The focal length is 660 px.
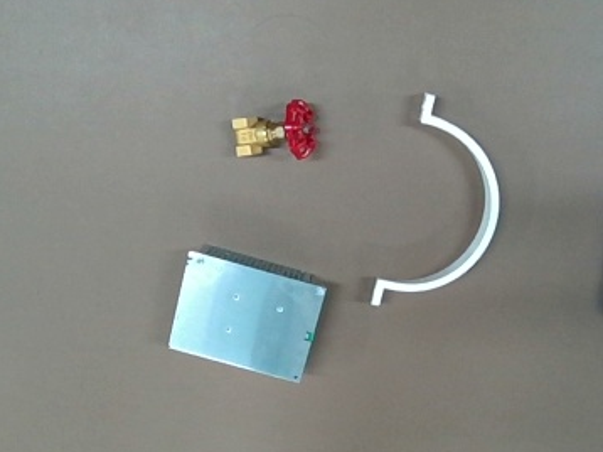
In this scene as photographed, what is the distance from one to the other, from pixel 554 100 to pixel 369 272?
23.0cm

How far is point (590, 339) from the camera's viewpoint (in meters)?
0.624

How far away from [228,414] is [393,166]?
0.984 ft

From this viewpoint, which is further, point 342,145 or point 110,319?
point 110,319

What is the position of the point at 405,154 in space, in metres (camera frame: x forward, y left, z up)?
(0.604, -0.095, 0.066)

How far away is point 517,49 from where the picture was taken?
0.581m

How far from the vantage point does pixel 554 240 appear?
0.609m

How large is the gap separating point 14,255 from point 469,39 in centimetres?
47.8

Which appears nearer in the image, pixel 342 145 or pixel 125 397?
pixel 342 145

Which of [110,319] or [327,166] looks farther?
[110,319]

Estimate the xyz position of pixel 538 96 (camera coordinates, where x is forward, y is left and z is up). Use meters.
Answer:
(0.587, -0.213, 0.116)

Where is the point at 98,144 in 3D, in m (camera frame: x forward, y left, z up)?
(0.621, 0.191, 0.077)

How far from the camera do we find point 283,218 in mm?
622

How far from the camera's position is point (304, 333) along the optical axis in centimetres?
60.3

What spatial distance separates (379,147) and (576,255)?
213mm

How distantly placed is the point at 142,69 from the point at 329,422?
0.388m

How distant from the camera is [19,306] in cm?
65.6

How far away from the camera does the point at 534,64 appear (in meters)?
0.582

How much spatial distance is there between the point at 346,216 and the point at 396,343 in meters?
0.135

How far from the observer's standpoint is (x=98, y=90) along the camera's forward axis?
612mm

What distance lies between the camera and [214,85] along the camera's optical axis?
0.604 metres
